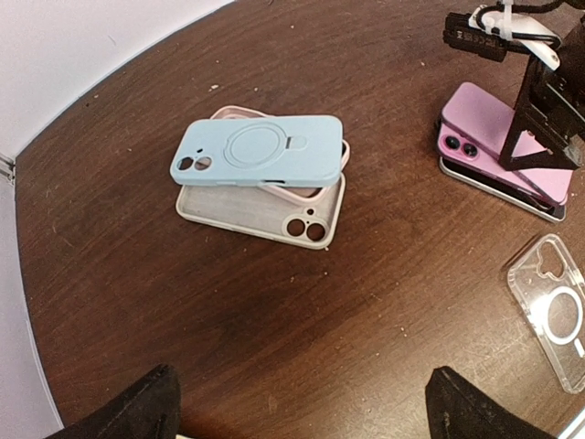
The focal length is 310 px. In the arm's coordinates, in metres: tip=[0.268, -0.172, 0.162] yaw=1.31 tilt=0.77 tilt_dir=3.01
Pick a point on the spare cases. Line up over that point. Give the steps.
Spare cases: at (260, 174)
Spot straight below the gripper: (326, 356)
Offset right in the image ≈ -0.048 m
Offset up in the image ≈ 0.140 m
Image right, in the arm's axes = (cos(yaw), sin(yaw)) = (cos(1.31), sin(1.31)) = (0.258, 0.966)
Image up, in the arm's axes = (-sin(yaw), cos(yaw)) = (-0.966, 0.258)
Move = offset right · image right + offset up · image up = -0.048 · (0.258, 0.966) + 0.140 · (-0.966, 0.258) = (-0.148, -0.010) m
Goal = tip + move = (0.268, -0.172) + (-0.148, -0.010) = (0.120, -0.182) m
Length of the move = √((-0.148)² + (-0.010)²) = 0.148 m
Lined up to begin with (within 0.02 m)? 0.148 ≥ 0.02, so no
